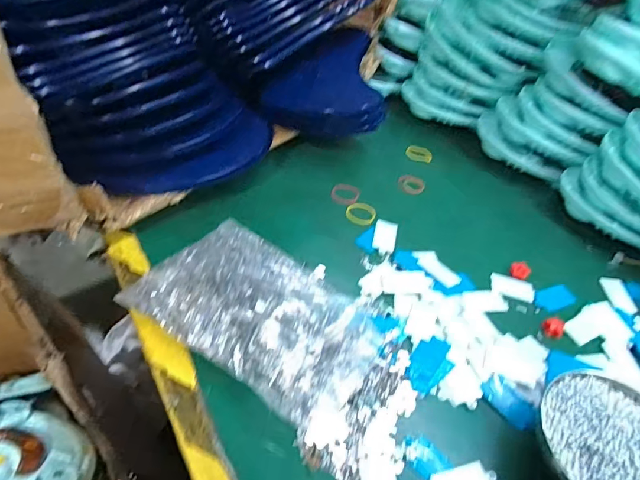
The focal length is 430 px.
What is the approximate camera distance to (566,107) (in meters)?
0.674

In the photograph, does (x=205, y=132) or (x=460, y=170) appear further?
(x=460, y=170)

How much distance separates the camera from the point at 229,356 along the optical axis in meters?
0.451

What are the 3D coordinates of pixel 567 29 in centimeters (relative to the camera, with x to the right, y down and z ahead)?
(36.6, -31.0, 63.3)

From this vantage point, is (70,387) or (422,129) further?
(422,129)

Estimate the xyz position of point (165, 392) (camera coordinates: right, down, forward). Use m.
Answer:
(-0.158, 0.157, 0.439)

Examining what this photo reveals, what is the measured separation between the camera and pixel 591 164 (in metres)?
0.662

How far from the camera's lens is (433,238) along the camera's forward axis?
0.888 m

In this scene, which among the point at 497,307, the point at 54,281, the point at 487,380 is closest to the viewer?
the point at 487,380

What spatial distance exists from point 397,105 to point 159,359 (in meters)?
0.690

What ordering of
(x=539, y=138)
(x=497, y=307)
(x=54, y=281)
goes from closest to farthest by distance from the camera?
(x=497, y=307), (x=539, y=138), (x=54, y=281)

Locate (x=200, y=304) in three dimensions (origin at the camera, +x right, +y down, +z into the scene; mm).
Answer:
(-133, 72, 474)

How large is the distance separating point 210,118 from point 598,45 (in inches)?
22.24

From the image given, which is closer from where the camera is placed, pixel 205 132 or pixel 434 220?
pixel 205 132

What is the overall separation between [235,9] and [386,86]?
0.319 metres

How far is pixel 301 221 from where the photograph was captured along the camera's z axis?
64.7 cm

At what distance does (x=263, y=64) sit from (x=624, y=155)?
0.583 m

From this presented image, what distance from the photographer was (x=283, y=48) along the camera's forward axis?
764 mm

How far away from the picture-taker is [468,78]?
77.4cm

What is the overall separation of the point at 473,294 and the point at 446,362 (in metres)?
0.127

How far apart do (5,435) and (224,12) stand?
867 millimetres

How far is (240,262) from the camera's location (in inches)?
20.32

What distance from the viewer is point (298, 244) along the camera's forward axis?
611 millimetres
